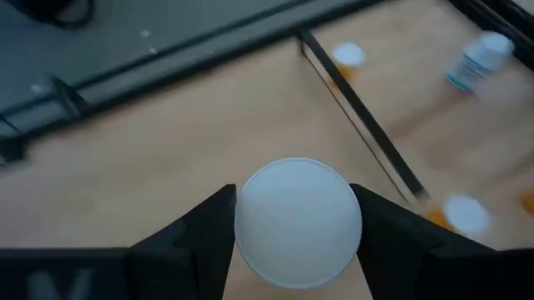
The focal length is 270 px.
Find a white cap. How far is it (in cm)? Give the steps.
Location: (349, 54)
Edge pixels: (333, 54), (365, 54)
Size in pixels = 365 - 333 = 32 px
Real size ≈ 4.9 cm
Depth = focal length · real size / size in pixels = 270 · 4.9 / 32 = 41.3 cm
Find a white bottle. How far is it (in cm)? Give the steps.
Location: (486, 55)
Edge pixels: (467, 46), (490, 73)
Size in pixels = √((490 - 467)² + (73 - 46)²) = 35 px
Real size ≈ 5.5 cm
Depth = focal length · real size / size in pixels = 270 · 5.5 / 35 = 42.4 cm
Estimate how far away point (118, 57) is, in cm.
165.8
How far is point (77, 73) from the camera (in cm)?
162.1
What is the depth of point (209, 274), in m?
0.07
